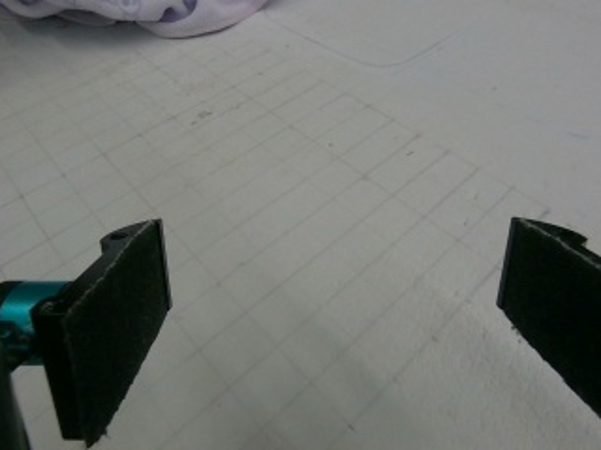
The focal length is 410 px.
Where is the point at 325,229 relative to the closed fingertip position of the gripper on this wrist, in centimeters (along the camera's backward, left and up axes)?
(-8.1, -0.6, 0.4)

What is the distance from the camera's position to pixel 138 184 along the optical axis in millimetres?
215

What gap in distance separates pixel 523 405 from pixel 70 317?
0.148m

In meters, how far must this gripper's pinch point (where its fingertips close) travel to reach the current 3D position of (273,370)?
0.065

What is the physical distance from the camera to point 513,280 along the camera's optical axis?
9.6 cm

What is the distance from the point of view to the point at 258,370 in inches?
6.03

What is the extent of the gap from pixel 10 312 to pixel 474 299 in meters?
0.159

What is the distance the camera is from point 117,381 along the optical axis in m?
0.074

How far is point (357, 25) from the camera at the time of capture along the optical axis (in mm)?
316

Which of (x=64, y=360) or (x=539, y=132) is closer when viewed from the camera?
(x=64, y=360)

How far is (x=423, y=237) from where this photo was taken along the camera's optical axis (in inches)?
7.48

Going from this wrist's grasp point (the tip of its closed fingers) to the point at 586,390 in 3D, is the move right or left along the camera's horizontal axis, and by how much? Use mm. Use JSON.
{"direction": "right", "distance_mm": 46}

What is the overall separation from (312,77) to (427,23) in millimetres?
114

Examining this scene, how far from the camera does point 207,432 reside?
0.460 feet

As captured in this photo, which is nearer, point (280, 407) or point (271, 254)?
point (280, 407)

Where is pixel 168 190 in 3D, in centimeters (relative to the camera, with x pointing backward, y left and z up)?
(-21.2, 6.9, 1.8)

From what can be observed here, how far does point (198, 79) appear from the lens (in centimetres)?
27.5

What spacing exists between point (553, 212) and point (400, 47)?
0.532 ft

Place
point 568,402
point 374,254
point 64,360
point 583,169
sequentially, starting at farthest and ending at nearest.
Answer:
point 583,169
point 374,254
point 568,402
point 64,360

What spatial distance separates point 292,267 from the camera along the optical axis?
0.594 feet

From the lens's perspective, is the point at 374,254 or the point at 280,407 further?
the point at 374,254

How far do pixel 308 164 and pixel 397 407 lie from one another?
128mm

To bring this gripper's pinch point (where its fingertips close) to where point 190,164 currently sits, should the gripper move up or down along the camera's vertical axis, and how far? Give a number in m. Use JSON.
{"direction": "up", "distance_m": 0.040}

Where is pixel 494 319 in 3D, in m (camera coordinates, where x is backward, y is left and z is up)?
(-0.164, -0.077, -0.038)

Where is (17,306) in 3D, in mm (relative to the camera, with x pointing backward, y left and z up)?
(-71, 50, -15)

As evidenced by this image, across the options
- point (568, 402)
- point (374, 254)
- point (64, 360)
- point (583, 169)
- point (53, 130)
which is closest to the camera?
point (64, 360)

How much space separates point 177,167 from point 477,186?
0.520ft
